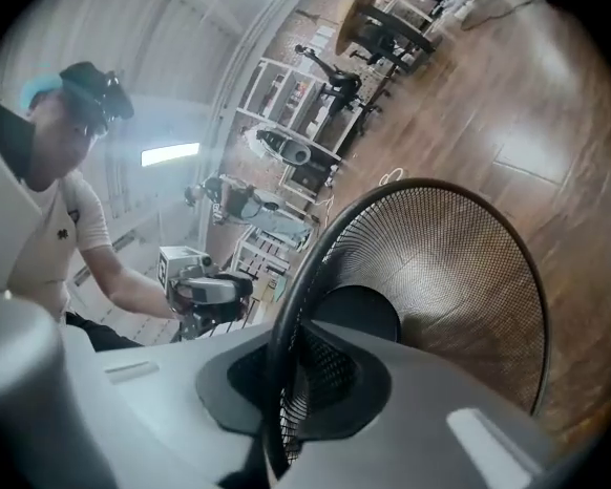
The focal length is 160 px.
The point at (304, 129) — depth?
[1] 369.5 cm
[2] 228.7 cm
2
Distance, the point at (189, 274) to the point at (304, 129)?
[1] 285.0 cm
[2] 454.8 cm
1
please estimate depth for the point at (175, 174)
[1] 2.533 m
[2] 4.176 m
1
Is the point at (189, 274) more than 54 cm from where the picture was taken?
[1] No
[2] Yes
1
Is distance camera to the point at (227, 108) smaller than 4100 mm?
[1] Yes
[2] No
1
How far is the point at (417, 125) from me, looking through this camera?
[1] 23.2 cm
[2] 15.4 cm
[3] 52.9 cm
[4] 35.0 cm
3
